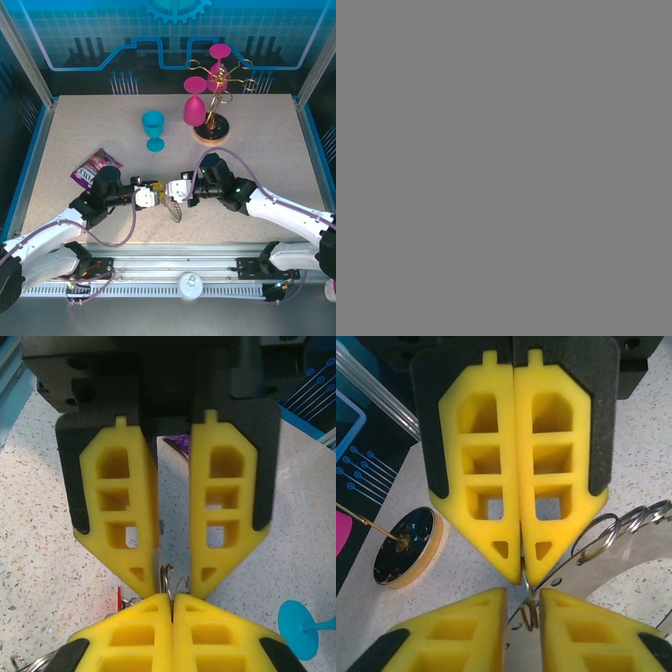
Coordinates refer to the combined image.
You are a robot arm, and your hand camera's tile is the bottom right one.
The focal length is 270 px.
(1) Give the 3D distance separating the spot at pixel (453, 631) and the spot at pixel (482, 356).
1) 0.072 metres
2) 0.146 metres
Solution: 1) 0.072 metres
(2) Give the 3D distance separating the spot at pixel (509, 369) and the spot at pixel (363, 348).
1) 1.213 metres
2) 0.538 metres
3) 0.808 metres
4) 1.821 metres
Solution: 3) 0.808 metres
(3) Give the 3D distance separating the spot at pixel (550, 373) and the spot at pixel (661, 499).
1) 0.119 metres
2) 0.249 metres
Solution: 2) 0.249 metres
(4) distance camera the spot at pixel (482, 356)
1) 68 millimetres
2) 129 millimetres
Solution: 1) 68 millimetres
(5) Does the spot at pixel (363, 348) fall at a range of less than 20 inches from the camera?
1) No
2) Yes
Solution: 1) No
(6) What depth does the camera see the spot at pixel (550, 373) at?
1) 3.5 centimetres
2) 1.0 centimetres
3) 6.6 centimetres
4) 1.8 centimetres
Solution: 3) 6.6 centimetres
